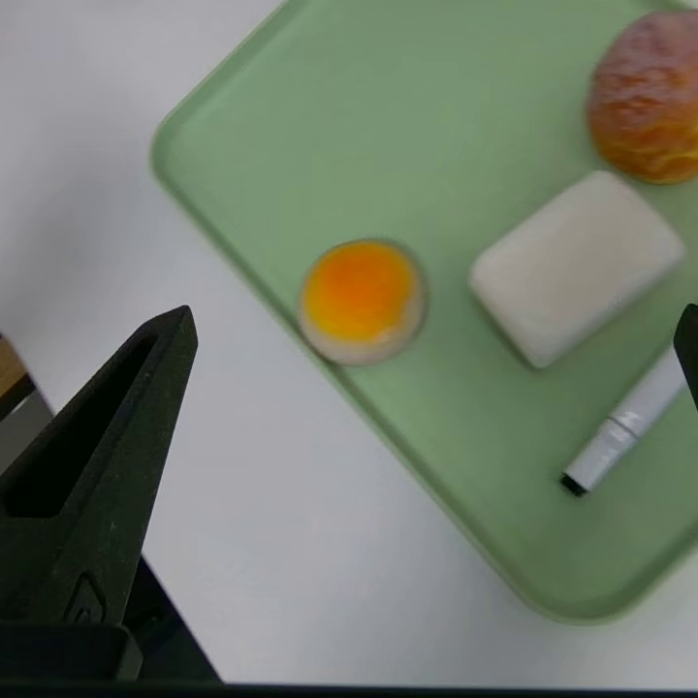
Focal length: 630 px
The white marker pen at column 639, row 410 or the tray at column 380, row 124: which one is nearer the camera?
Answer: the white marker pen
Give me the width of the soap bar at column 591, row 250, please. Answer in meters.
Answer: about 0.060 meters
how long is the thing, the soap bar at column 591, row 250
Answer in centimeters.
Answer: about 8.7 centimeters
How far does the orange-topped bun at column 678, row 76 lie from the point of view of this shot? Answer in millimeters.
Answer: about 268 millimeters
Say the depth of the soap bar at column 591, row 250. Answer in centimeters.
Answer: about 28.8 centimeters
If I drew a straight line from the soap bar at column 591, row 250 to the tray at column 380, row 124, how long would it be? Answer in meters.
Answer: about 0.153 meters
